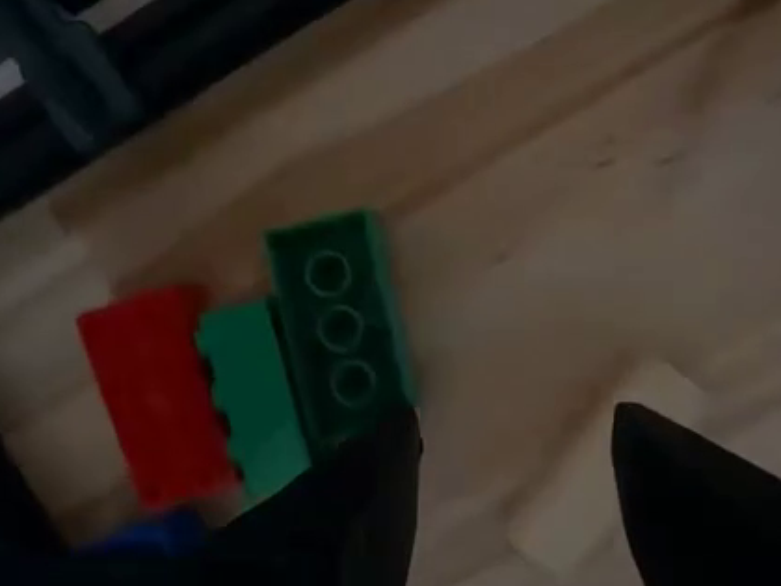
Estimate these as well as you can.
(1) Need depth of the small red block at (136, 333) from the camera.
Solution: 18cm
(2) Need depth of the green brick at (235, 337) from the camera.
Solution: 17cm
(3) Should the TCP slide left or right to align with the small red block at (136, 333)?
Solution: left
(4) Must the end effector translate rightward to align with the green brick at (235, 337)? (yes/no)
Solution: no
